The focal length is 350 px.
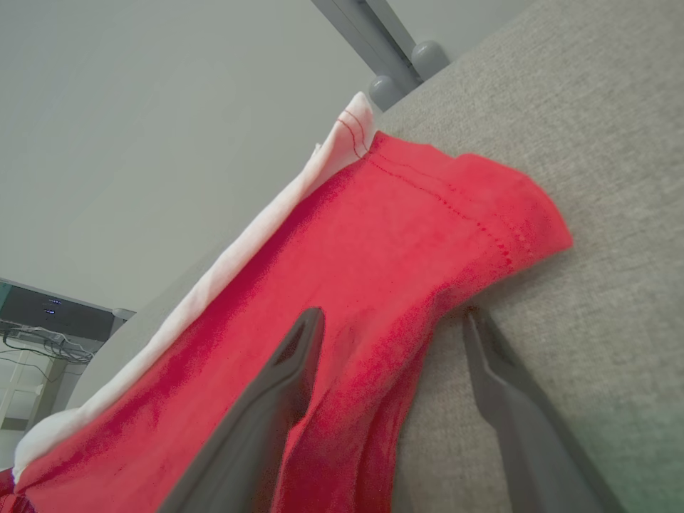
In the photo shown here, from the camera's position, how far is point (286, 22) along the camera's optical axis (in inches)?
17.68

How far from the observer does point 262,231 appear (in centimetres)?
20.1

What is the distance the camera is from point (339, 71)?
0.493 metres

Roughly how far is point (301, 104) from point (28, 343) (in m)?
2.049

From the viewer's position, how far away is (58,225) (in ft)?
2.503

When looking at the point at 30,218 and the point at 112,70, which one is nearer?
the point at 112,70

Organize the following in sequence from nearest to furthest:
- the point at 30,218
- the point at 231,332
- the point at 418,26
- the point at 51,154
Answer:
the point at 231,332
the point at 418,26
the point at 51,154
the point at 30,218

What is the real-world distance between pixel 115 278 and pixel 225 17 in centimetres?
72.3

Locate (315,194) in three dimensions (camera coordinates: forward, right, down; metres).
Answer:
(0.209, -0.014, -0.035)

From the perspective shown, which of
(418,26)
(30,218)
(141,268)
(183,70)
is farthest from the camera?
(141,268)

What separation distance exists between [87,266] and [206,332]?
851 mm

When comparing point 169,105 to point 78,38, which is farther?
point 169,105

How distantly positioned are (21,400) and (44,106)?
2.548 metres

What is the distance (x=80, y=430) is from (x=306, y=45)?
460 mm

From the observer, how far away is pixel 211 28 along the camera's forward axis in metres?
0.460

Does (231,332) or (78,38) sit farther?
(78,38)

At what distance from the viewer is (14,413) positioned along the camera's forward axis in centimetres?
220.8

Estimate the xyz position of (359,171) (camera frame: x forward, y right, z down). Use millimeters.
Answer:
(188, 10, -44)

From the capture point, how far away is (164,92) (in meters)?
0.529

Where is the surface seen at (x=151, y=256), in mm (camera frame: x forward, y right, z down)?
(847, -425, 2)

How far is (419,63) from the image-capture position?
0.463 metres

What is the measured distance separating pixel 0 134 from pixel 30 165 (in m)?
0.062

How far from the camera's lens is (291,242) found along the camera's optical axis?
202 millimetres
